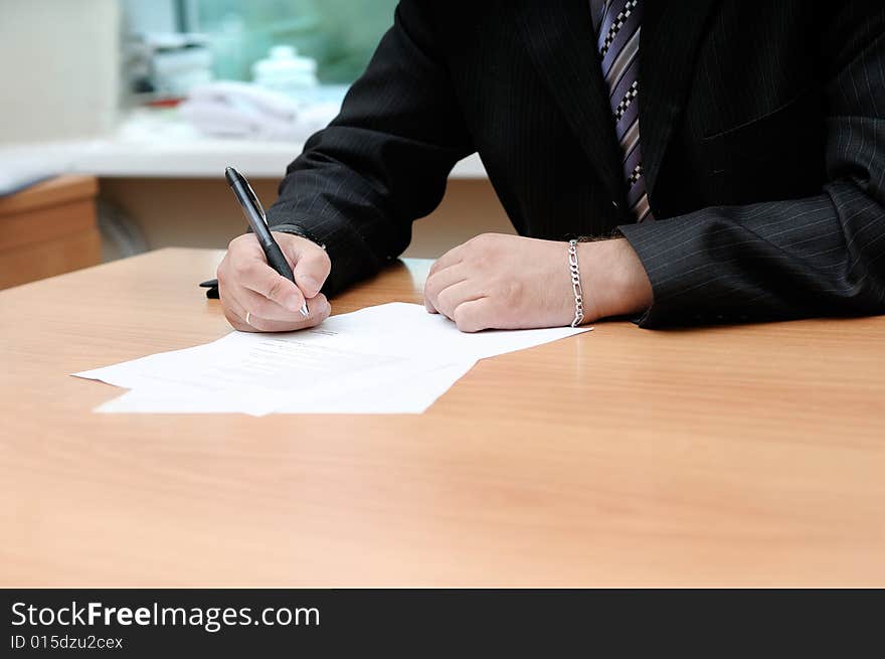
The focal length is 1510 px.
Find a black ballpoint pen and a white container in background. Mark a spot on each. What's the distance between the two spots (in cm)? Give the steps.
Black ballpoint pen: at (260, 225), depth ≈ 115.3 cm
White container in background: at (286, 71), depth ≈ 246.6 cm
Difference in the image plane ≈ 36.1 cm
Depth difference = 246.6 − 115.3 = 131.3 cm
Straight-line distance = √(difference in the image plane² + depth difference²) = √(36.1² + 131.3²) = 136.2 cm
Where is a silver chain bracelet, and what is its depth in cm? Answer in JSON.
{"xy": [575, 284], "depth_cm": 109.6}
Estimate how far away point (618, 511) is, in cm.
79.5
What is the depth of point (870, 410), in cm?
90.1
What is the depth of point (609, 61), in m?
1.284
